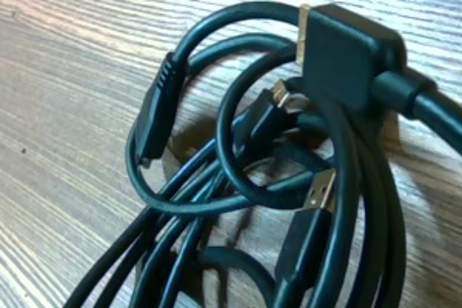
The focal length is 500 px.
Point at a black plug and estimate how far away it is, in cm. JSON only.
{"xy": [159, 108], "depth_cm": 19.0}
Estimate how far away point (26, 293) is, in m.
0.287
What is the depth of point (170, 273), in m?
0.195
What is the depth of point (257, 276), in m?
0.175
